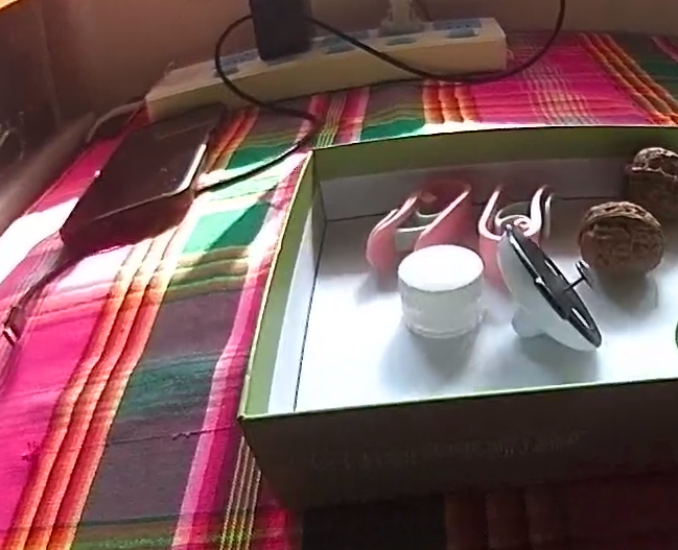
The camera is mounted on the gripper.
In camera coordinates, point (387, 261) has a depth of 234 millimeters.
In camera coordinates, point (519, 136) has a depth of 246 millimeters.
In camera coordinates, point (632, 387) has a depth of 126 millimeters.
